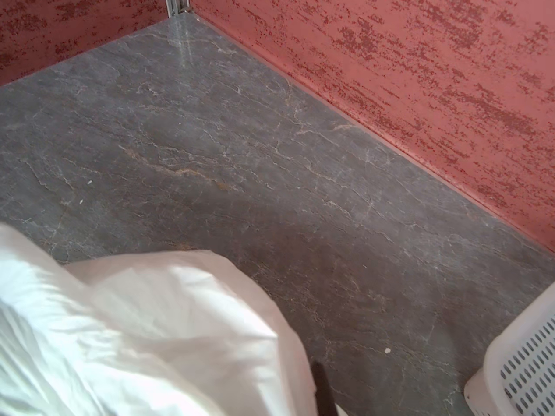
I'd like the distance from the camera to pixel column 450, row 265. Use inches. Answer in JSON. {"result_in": 15.5}
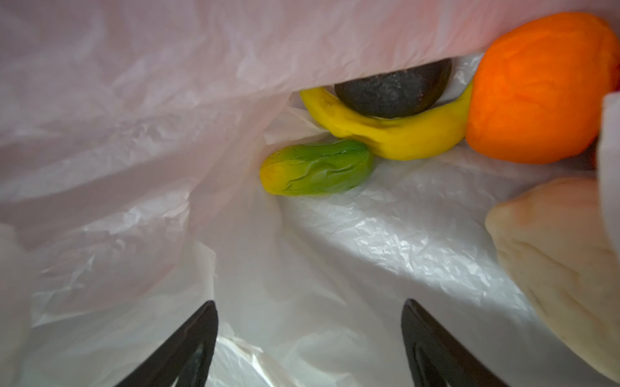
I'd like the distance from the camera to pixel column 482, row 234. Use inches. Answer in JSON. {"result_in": 6.2}
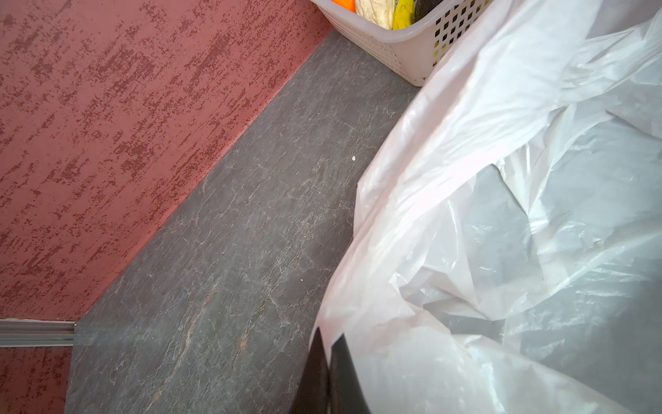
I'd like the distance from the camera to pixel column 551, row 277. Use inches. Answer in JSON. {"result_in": 7.0}
